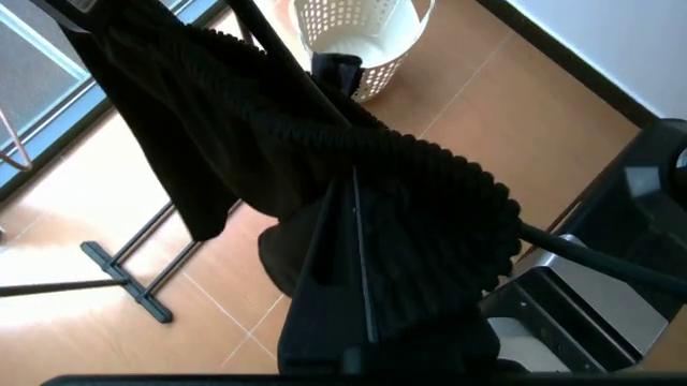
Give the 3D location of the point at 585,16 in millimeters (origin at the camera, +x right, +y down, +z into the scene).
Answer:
(906, -640, 1276)

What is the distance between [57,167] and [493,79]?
5.475 feet

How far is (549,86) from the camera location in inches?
56.99

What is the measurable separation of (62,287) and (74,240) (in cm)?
37.3

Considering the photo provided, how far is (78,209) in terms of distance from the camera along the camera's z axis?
3.881 feet

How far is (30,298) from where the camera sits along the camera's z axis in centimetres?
112.5

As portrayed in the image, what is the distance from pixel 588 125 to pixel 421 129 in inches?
27.80

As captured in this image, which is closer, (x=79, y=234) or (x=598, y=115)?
(x=79, y=234)

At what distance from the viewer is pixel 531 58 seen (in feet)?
4.826

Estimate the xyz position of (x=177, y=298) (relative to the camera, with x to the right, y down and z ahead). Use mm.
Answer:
(-539, 361, 1160)

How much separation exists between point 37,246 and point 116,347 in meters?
0.432

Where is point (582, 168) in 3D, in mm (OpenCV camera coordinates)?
(960, -85, 1370)

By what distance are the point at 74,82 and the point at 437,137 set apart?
1.301 meters

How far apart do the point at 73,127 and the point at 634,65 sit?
2021mm

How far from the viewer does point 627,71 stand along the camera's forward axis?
1.319 metres

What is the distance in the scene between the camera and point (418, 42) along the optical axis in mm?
1445

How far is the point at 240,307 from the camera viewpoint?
1.171m

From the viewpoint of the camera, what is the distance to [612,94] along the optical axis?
4.602 feet

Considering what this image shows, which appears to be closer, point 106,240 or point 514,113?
point 106,240

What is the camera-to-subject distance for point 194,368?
3.679 ft

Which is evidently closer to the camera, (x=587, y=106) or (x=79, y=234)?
(x=79, y=234)
